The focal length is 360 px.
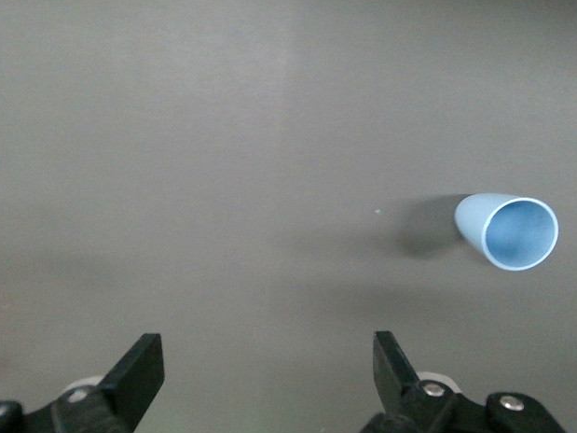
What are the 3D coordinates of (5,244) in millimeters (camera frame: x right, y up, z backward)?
(-404, -41, -514)

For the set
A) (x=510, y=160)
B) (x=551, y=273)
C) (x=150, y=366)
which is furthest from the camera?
(x=551, y=273)

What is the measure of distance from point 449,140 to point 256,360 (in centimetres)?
41.1

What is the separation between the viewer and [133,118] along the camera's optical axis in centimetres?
47.0

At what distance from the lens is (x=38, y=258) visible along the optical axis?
0.52 meters

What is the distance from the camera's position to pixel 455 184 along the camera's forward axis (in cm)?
47.4

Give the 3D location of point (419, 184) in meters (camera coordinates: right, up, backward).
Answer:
(0.172, 0.042, -0.475)

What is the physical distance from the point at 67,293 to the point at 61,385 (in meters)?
0.16

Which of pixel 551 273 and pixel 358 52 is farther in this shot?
pixel 551 273

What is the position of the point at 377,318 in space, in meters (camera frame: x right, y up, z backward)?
(0.127, -0.147, -0.517)

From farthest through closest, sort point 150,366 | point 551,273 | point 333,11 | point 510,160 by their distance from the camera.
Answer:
point 551,273, point 510,160, point 333,11, point 150,366

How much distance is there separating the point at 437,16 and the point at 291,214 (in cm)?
30.2

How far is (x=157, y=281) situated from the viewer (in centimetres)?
51.7

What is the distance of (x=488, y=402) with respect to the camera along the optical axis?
0.320ft

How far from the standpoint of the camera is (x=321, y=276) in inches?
19.94

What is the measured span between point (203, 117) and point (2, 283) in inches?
15.23

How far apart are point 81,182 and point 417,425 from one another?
521mm

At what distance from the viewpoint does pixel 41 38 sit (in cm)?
45.4

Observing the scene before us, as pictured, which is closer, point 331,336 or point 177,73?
point 177,73

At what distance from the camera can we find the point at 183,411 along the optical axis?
56.2 cm

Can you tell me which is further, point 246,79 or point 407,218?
point 407,218

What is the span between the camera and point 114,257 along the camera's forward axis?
1.679 ft

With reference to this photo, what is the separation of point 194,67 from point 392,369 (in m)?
0.44
